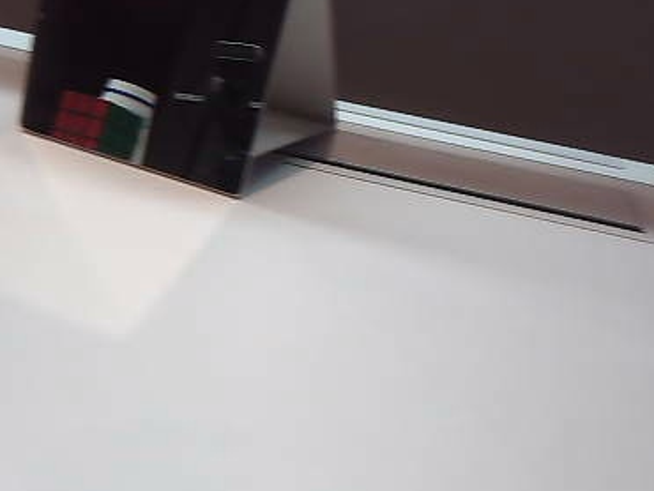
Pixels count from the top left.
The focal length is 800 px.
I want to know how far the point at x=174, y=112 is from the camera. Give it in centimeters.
58.9 centimeters
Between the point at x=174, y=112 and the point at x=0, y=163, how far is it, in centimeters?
12.9 centimeters
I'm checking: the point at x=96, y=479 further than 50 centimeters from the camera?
no
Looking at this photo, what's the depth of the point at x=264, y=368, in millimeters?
397 millimeters
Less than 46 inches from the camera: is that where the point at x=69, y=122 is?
yes
